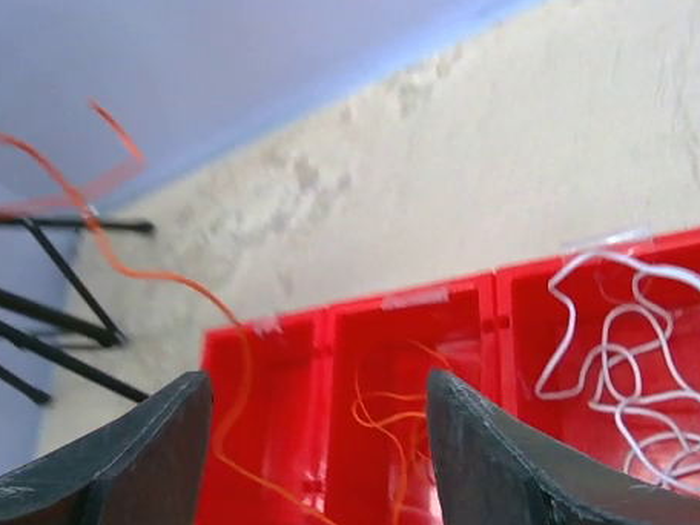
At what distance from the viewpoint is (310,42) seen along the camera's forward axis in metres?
0.613

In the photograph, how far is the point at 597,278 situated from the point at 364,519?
0.208 m

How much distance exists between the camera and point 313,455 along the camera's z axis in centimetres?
37.3

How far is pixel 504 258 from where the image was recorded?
448 millimetres

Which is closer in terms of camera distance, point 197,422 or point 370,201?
point 197,422

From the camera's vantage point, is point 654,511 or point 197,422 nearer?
point 654,511

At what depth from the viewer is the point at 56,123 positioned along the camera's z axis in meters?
0.715

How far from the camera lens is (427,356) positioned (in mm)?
443

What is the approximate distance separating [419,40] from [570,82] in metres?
0.168

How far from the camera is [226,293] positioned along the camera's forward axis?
1.989 feet

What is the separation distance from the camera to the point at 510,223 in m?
0.456

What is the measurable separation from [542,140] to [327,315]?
21.3cm

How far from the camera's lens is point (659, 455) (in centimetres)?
33.3

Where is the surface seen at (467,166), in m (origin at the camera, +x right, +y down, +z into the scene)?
(0.094, -0.077, 0.501)

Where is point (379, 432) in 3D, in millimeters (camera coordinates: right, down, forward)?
(21, 119, 419)

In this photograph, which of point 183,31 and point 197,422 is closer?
point 197,422

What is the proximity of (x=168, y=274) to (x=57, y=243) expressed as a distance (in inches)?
11.40
